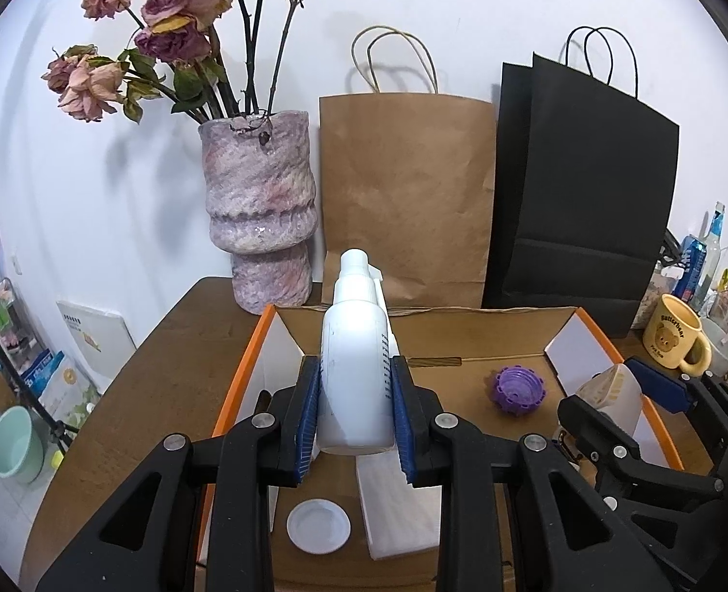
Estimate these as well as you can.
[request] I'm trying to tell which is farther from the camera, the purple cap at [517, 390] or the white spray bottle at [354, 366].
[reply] the purple cap
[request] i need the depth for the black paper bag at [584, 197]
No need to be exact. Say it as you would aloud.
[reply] two hundred forty-one millimetres
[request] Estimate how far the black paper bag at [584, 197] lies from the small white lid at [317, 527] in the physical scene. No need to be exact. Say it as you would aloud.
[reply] three hundred seventy-six millimetres
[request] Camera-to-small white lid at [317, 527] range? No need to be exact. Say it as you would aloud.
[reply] one hundred forty-eight millimetres
